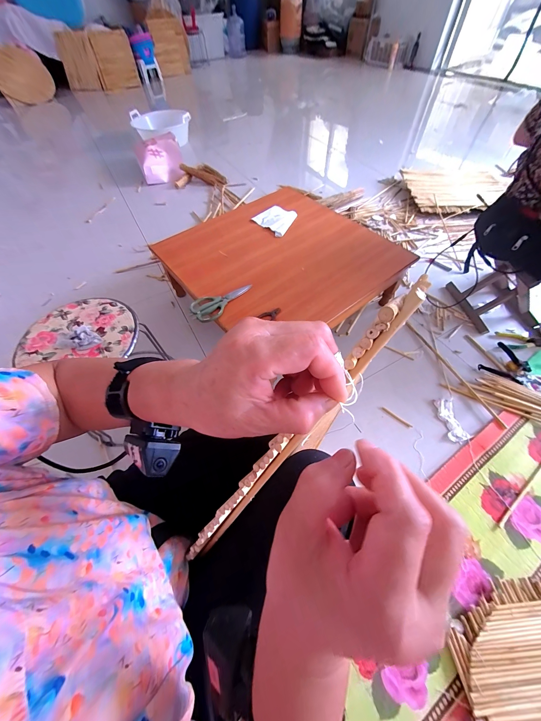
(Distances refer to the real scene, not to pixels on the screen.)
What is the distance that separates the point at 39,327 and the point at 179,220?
1419mm

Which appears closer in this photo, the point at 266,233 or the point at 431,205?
the point at 266,233

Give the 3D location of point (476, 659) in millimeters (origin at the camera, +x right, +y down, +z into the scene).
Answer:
(402, 584, 501)

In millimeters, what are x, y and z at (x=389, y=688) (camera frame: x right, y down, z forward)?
(227, 627, 492)

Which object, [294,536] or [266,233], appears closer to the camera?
[294,536]

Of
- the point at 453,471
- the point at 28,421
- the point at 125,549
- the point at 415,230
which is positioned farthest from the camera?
the point at 415,230

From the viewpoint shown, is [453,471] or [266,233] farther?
[266,233]

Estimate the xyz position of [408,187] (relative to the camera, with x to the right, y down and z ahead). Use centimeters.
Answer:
(81.5, -102.1, 151.7)

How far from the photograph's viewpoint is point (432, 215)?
4.536 feet

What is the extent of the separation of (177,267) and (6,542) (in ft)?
2.861

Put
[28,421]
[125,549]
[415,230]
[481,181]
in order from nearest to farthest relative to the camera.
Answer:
[28,421] < [125,549] < [415,230] < [481,181]

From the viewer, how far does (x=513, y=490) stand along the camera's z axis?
2.208 ft

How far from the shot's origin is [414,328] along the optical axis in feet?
3.234

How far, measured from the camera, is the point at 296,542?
0.437ft

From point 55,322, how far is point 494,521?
1217mm

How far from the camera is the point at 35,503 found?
0.699 ft

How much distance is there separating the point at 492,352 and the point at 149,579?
115.1cm

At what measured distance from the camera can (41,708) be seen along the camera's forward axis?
139mm

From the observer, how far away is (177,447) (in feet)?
0.760

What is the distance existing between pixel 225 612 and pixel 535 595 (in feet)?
2.498

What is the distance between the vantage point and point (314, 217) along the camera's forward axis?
41.10 inches

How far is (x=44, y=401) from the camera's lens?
24.7 cm

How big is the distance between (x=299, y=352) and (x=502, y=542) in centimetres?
83.3
